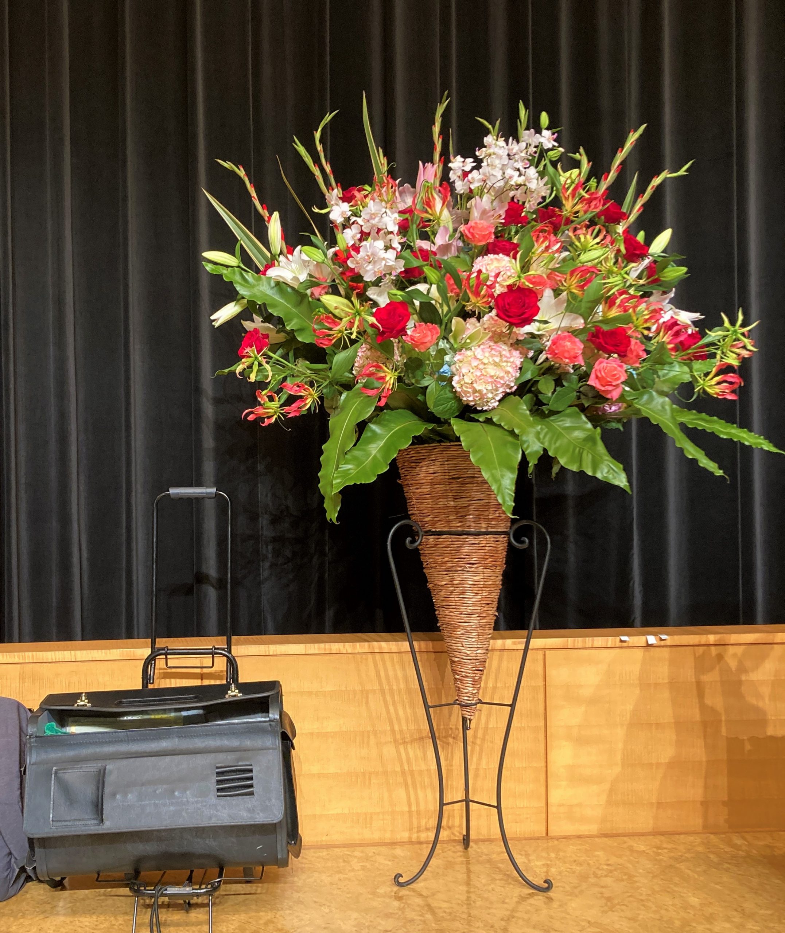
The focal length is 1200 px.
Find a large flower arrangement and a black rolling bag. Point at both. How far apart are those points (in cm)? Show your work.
Large flower arrangement: pixel (474, 312), depth ≈ 210.6 cm
Black rolling bag: pixel (162, 771), depth ≈ 208.3 cm
Gap across the image ≈ 96.9 cm
Depth gap = 210.6 - 208.3 = 2.3 cm
Straight-line distance = sqrt(gap across the image^2 + depth gap^2) = sqrt(96.9^2 + 2.3^2) = 96.9 cm
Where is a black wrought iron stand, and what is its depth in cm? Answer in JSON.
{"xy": [455, 703], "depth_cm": 228.8}
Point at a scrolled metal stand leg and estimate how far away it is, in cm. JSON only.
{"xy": [515, 698], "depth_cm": 223.6}
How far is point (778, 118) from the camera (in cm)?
290.0
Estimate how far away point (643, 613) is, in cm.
285.9
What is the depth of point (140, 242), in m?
2.73
